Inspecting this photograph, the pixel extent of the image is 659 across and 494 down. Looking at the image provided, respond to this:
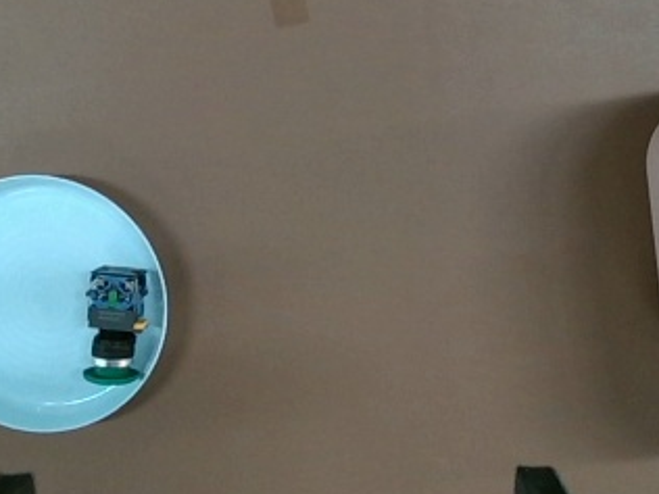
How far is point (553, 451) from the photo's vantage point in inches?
23.11

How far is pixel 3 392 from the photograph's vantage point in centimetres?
60.2

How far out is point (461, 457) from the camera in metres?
0.592

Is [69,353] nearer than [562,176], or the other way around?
[562,176]

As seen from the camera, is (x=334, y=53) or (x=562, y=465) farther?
(x=562, y=465)

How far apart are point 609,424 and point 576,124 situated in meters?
0.214

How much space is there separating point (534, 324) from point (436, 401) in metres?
0.089

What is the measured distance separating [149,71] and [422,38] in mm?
192

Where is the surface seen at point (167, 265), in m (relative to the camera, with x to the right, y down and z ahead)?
(-0.115, 0.013, 0.581)

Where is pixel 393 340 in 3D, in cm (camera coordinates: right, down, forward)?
(4.5, 6.6, 58.0)

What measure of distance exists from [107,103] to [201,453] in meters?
0.262

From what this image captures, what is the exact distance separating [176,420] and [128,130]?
21.3 cm

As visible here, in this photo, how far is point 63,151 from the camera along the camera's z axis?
0.572 metres

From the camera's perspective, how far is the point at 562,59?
54.0 centimetres

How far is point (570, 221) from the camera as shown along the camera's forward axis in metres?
0.559

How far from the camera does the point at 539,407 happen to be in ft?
1.910

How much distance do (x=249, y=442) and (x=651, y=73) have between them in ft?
1.260

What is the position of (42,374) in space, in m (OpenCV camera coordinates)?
(-0.210, 0.092, 0.599)

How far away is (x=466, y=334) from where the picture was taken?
1.891 feet

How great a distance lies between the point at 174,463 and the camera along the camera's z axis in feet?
1.989
